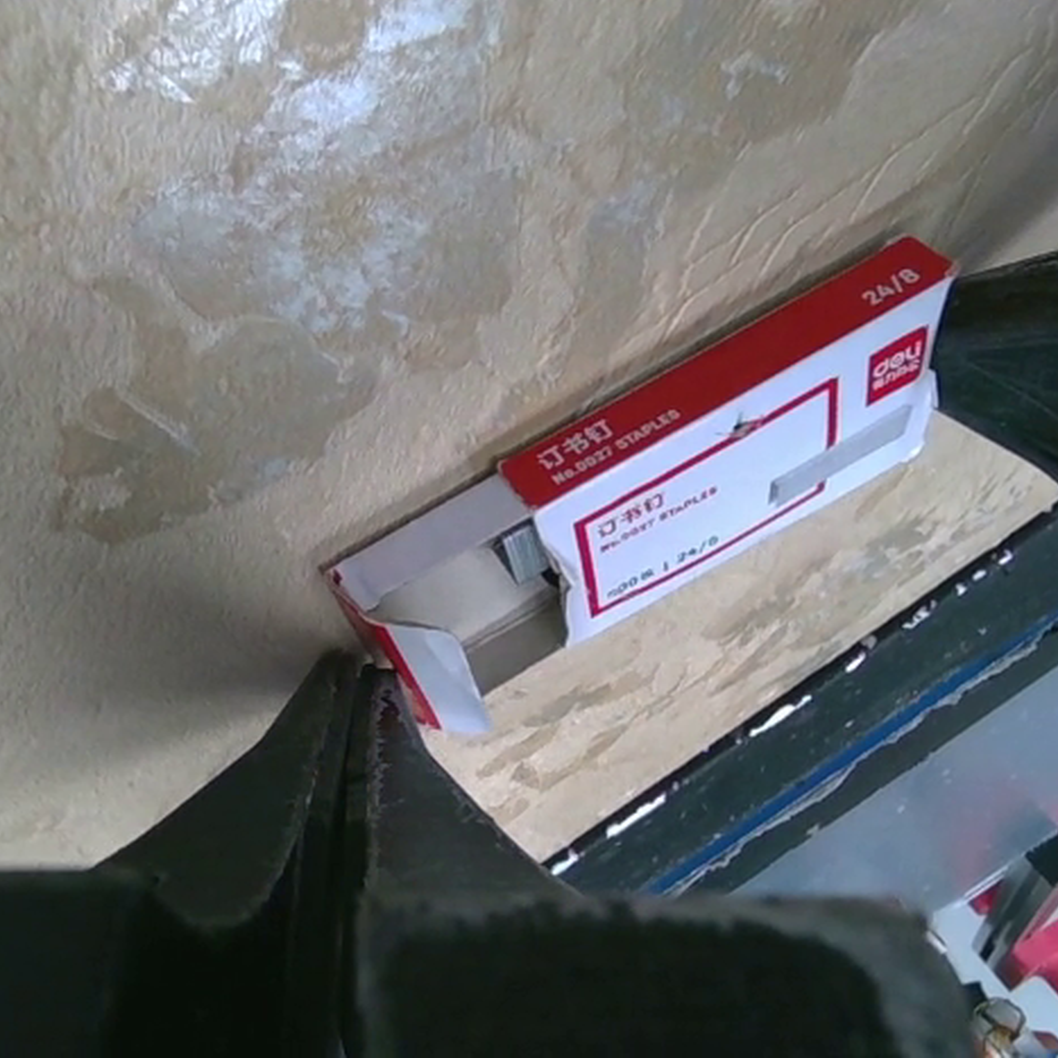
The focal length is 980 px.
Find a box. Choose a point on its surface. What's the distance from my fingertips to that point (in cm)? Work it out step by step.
Where the fingertips would meet: pixel (356, 683), depth ≈ 14.8 cm
Box: pixel (658, 485), depth ≈ 13.3 cm
Ahead = object depth - fingertip depth = 13.3 - 14.8 = -1.5 cm
Right of the fingertips ≈ 4.2 cm
Down from the fingertips ≈ -2.9 cm
Total distance = √(ahead² + right² + down²) = √((-1.5)² + 4.2² + (-2.9)²) = 5.3 cm
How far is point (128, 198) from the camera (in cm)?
8.5
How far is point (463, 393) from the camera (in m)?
0.121
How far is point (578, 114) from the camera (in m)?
0.101
